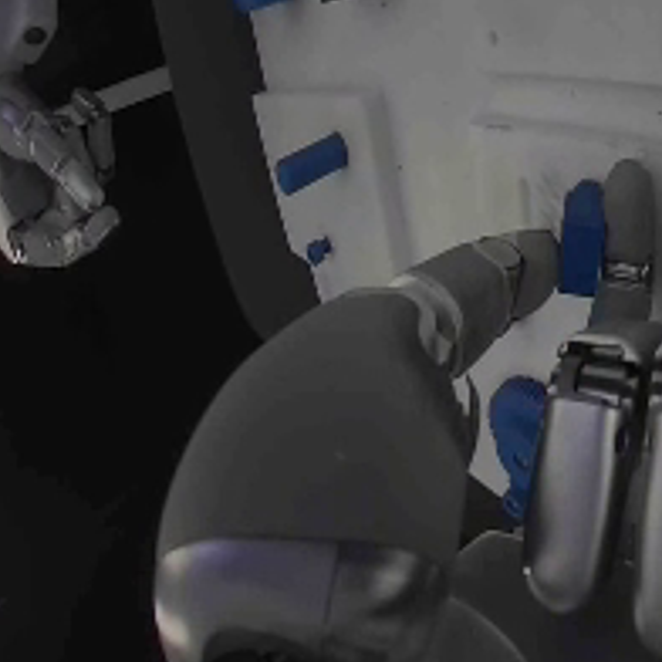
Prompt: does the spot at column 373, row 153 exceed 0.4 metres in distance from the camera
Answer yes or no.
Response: no

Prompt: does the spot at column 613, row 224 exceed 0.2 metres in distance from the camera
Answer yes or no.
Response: no

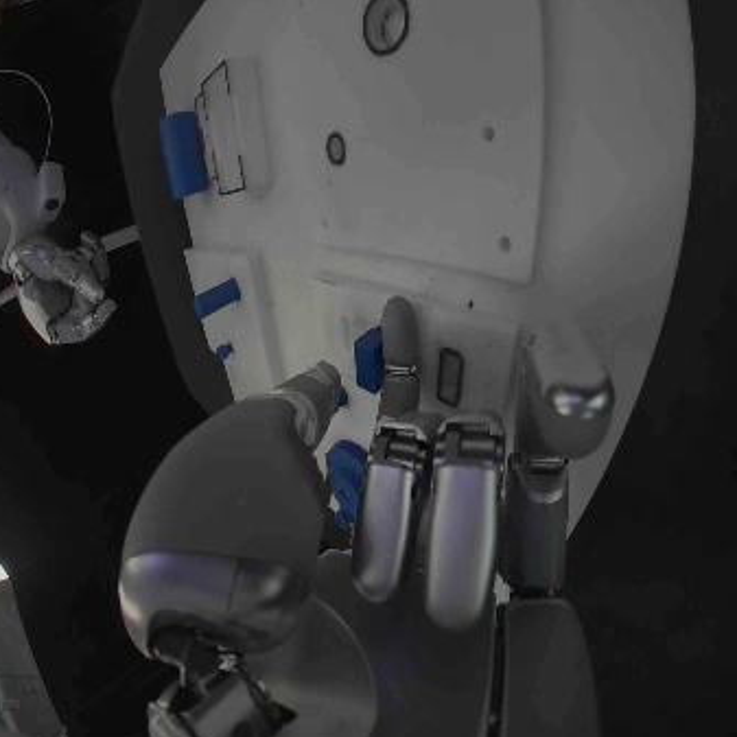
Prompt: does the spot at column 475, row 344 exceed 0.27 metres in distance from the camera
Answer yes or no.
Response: no

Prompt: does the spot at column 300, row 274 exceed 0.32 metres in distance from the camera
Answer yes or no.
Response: no

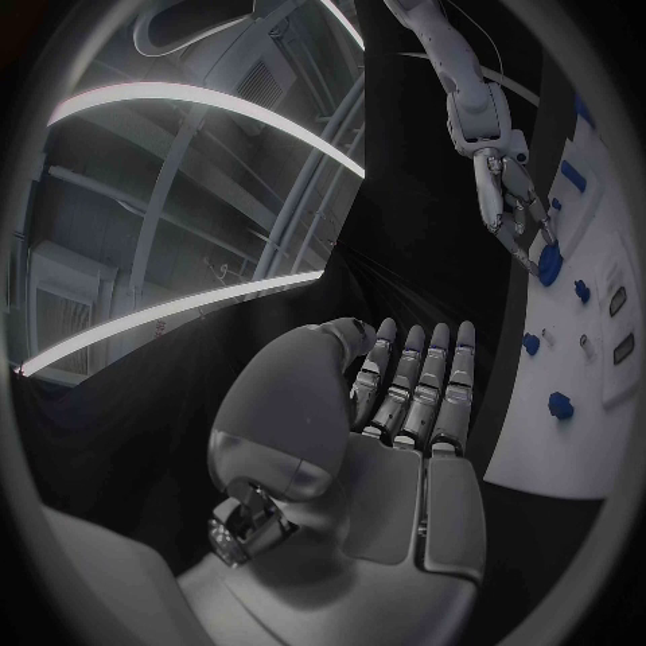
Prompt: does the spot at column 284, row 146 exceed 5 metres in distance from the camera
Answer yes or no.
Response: no

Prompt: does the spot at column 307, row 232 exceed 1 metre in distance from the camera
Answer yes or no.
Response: yes

